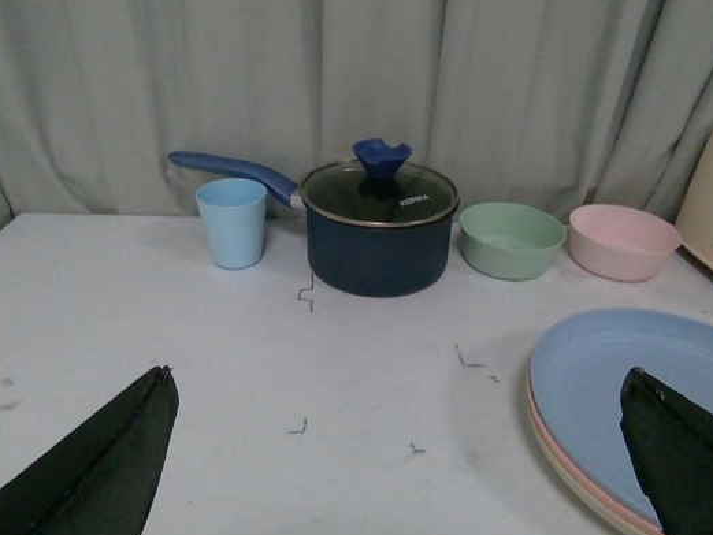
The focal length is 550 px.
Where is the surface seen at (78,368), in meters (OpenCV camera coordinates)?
(-0.245, 0.089, 0.472)

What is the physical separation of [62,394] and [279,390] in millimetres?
181

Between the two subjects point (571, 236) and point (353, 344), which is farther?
point (571, 236)

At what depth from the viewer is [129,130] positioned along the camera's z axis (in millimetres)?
618

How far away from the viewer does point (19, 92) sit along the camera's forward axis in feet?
1.924

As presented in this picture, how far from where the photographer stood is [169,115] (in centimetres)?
62.0

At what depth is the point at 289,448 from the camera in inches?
16.04

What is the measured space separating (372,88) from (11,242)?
47.6 cm

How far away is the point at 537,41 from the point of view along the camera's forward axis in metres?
0.569

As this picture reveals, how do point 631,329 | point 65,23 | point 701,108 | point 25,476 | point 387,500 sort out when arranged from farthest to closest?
point 701,108, point 65,23, point 631,329, point 387,500, point 25,476

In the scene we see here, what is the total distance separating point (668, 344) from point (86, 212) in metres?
0.683

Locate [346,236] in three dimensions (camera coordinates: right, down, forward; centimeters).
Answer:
(-1.0, -3.1, 53.6)

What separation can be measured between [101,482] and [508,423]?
40.3cm

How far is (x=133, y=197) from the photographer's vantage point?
26.97 inches

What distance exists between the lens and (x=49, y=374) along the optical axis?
46.6 cm

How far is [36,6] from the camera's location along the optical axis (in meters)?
0.544

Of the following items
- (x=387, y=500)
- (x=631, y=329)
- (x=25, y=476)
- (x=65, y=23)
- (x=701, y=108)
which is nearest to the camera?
(x=25, y=476)

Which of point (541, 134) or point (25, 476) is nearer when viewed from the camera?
point (25, 476)

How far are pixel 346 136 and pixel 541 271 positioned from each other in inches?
10.57

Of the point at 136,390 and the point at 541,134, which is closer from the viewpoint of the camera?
the point at 136,390

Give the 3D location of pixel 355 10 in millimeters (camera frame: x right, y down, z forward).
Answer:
(-1, -261, 546)

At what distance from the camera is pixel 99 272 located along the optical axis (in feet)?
1.966

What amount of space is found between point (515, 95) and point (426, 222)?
194mm
